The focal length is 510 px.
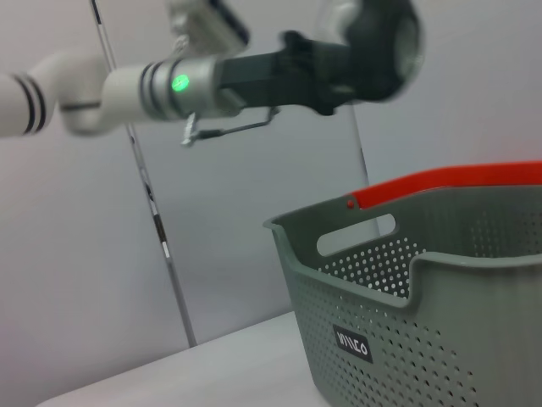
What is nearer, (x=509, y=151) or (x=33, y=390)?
(x=509, y=151)

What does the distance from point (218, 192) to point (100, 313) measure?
248mm

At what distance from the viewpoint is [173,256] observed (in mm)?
783

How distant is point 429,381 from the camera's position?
342 mm

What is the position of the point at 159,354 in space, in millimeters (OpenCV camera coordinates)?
(-177, 226, 784)

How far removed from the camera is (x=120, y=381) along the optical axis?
0.72 m

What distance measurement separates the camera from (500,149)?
60.4 centimetres

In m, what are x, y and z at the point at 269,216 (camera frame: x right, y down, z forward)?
(-0.011, 0.018, 0.823)

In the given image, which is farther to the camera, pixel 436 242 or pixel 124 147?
pixel 124 147

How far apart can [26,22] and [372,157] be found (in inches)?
21.26

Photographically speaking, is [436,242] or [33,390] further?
[33,390]

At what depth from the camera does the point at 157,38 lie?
0.75 metres

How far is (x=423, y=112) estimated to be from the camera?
70.4 centimetres

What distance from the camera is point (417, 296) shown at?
0.32 metres

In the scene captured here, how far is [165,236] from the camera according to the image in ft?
2.55

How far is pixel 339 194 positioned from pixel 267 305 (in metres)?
0.22

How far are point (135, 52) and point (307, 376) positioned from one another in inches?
19.82

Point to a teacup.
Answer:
[405,51]
